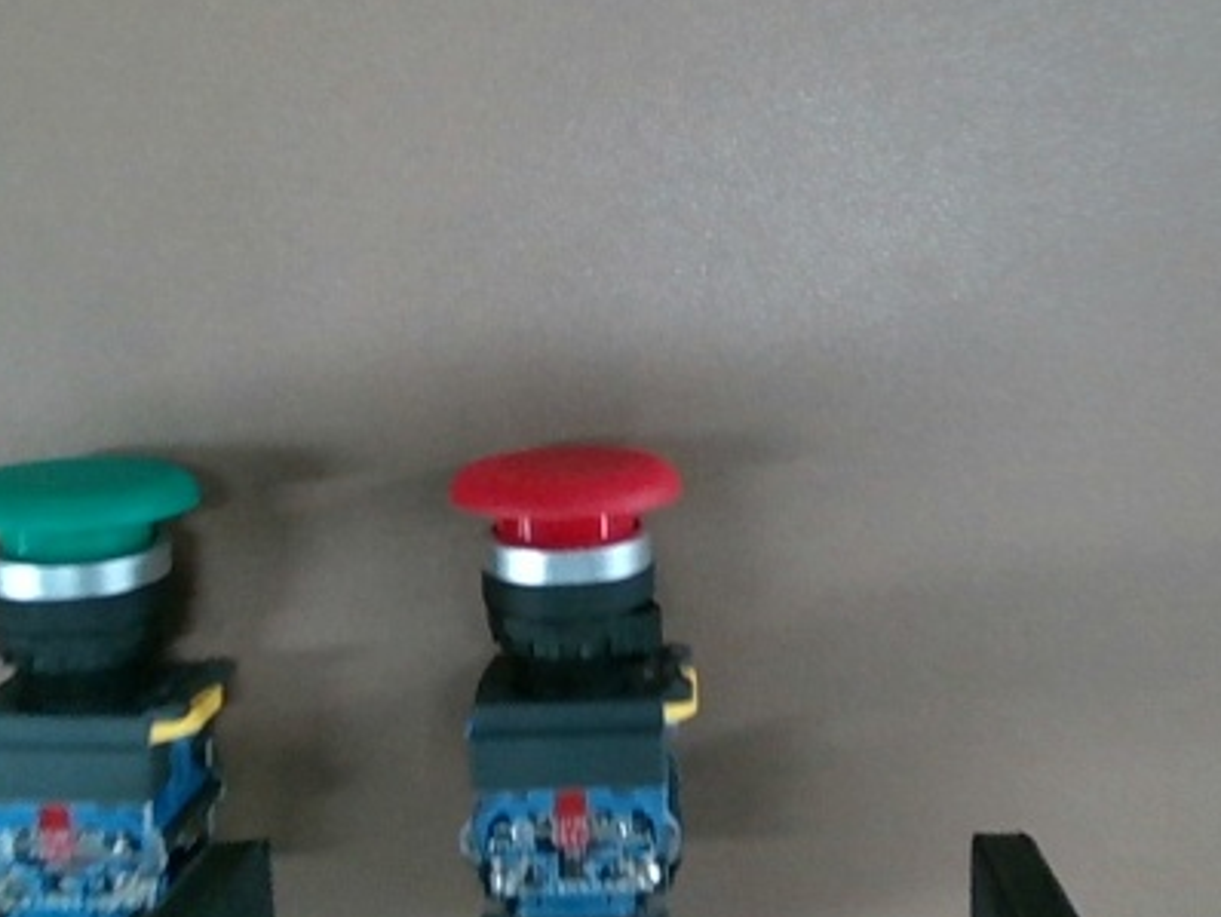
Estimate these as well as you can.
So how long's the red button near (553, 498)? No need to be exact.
Roughly 4 cm
